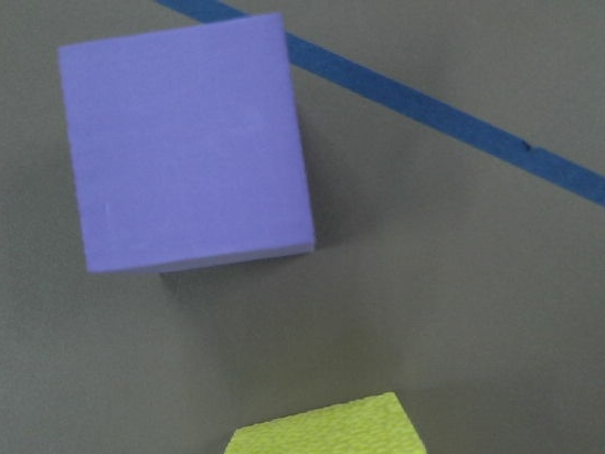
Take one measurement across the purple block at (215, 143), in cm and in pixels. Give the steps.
Real size ≈ 6.0 cm
Endpoints: (71, 164), (300, 131)
Apparent size = √((300 - 71)² + (164 - 131)²) = 231 px
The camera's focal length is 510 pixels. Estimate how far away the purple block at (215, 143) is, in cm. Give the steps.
Depth = focal length × real size / apparent size = 510 × 6.0 / 231 = 13.2 cm
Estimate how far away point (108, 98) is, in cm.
13.2
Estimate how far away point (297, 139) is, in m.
0.13
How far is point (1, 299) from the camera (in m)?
0.20
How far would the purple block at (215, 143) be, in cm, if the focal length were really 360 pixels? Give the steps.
Depth = focal length × real size / apparent size = 360 × 6.0 / 231 = 9.4 cm
